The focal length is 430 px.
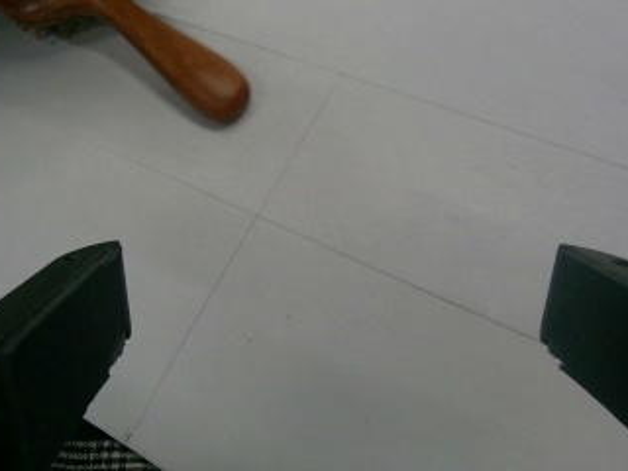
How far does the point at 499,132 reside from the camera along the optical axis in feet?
0.70

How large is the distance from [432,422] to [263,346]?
0.07 m

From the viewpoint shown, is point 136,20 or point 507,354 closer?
point 507,354

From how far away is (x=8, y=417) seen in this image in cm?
5.7

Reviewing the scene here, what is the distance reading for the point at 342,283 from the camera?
18.7 cm

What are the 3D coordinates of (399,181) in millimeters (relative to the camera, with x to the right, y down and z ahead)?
(40, -26, 205)

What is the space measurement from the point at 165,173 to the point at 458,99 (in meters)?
0.15

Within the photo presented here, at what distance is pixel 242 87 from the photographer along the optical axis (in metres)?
0.21

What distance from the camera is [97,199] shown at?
0.21 meters

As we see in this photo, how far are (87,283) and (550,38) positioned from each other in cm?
25.8

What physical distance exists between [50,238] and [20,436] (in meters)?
0.17

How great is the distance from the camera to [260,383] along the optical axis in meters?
0.17

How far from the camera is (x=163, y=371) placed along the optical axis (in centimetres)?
17.5

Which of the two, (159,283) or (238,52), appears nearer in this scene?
(159,283)

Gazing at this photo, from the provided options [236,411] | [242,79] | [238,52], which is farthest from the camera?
[238,52]

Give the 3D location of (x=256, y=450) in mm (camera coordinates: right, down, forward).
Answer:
(-22, 83, 163)

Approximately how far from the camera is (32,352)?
61 mm

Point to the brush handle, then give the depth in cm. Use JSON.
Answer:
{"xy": [177, 65], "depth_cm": 21.4}
